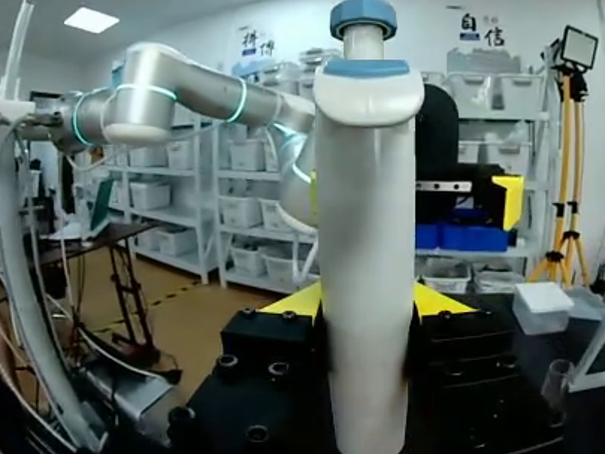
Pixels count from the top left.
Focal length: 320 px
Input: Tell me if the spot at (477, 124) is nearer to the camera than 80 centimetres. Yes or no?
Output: no
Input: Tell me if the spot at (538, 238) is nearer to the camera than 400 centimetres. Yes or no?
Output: yes
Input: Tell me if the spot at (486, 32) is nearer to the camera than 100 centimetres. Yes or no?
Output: no
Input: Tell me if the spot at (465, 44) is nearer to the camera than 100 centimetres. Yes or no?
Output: no
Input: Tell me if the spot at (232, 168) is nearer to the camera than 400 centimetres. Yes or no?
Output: yes
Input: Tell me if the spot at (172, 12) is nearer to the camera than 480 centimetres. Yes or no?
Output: yes
